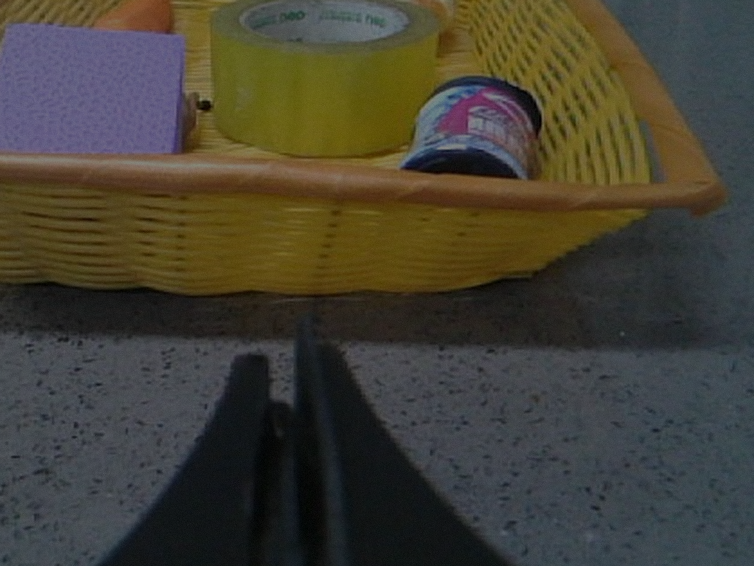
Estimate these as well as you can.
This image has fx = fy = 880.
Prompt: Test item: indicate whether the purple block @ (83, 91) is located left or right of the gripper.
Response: Left, I think.

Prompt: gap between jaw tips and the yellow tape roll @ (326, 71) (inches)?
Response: Distance is 11.0 in.

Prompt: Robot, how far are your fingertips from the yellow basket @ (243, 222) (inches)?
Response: 5.8 in in a straight line.

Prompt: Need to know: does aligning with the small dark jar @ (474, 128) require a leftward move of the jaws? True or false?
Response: false

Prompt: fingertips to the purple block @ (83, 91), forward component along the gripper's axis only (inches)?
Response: About 6.9 in along the axis.

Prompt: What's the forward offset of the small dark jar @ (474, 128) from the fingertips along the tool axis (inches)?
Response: About 7.5 in along the axis.

